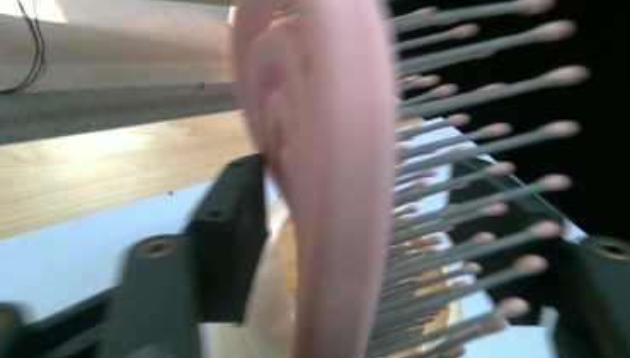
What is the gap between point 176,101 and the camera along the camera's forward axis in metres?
1.462

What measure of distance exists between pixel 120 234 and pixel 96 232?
13 mm

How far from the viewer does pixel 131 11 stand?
1.830 meters

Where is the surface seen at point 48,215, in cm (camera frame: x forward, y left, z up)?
(24.6, 17.7, -2.4)

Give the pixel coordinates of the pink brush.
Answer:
[326, 169]

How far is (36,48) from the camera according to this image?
129.0 cm

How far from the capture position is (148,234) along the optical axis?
24.3cm

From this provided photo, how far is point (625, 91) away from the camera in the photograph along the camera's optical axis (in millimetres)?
806

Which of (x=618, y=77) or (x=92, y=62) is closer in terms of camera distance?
(x=618, y=77)

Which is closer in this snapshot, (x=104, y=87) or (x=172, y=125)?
(x=172, y=125)

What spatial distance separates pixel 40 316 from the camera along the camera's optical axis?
0.190 metres

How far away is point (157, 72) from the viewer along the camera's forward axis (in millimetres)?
1547

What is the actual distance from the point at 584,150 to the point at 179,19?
6.166 feet

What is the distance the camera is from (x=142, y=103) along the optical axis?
138.4cm

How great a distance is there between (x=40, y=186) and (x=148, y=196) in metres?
0.071

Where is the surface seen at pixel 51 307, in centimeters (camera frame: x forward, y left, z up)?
(19.4, 13.8, -6.7)

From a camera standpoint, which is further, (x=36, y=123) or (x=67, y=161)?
(x=36, y=123)

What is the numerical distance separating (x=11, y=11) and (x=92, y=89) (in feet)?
1.009
